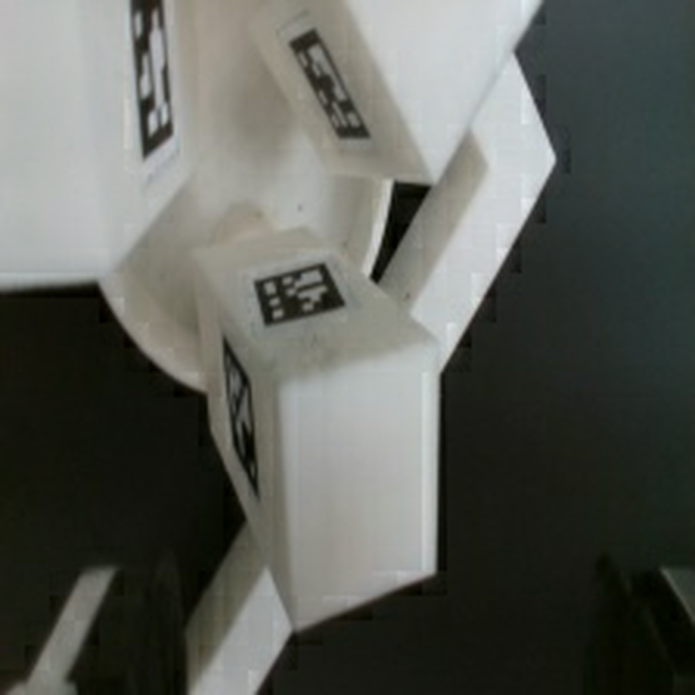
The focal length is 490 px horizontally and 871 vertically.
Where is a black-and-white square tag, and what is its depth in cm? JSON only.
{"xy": [308, 290], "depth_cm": 12.6}
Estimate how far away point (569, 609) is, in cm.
27.9
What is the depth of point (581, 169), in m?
0.220
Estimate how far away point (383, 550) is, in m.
0.112
